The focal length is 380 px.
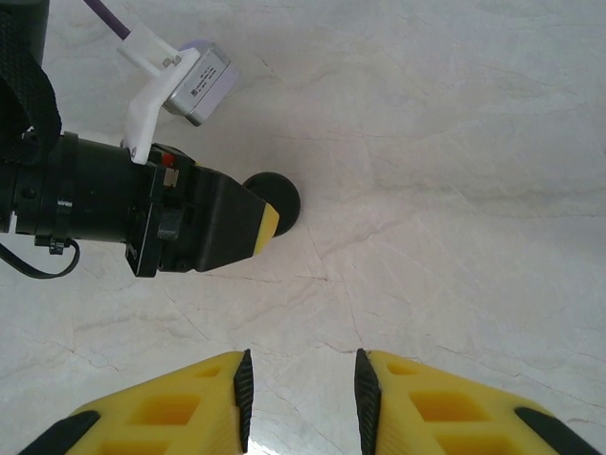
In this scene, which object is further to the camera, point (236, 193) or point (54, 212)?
point (236, 193)

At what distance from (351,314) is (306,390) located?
0.06 metres

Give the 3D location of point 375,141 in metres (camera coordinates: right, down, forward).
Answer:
(0.057, -0.067, 0.294)

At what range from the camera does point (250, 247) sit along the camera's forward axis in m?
0.24

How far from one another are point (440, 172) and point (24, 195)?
25.4cm

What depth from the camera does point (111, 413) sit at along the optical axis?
6.1 centimetres

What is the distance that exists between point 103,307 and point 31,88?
23.5cm

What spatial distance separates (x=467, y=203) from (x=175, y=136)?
0.26 m

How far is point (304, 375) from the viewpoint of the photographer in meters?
0.27

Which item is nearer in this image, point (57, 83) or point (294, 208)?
point (294, 208)

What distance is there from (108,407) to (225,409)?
0.065 feet

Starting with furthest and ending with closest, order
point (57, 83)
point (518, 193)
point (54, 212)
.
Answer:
point (57, 83)
point (518, 193)
point (54, 212)

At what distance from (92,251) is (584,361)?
389mm

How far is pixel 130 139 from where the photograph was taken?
20.6 cm

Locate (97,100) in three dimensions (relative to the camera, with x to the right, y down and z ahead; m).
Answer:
(-0.213, -0.132, 0.383)

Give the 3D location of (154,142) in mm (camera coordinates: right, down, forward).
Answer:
(-140, -80, 352)

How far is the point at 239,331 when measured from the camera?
0.954ft

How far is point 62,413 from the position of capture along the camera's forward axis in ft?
1.04

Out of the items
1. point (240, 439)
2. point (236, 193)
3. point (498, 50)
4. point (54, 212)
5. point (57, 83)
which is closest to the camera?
point (240, 439)

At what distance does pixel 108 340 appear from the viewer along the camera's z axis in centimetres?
32.0

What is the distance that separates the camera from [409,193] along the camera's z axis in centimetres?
27.9

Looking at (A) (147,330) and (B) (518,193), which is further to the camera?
(A) (147,330)

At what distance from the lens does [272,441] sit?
267 millimetres
